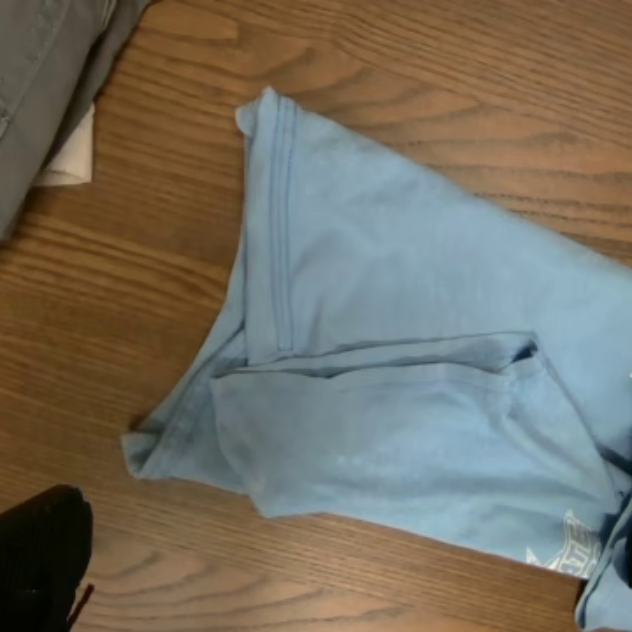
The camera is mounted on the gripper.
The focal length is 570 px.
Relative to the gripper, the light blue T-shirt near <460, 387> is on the right.
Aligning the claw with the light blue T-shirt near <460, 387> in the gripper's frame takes 5.2 cm to the right and 9.5 cm down.
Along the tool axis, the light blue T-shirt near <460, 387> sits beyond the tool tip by 18.6 cm.
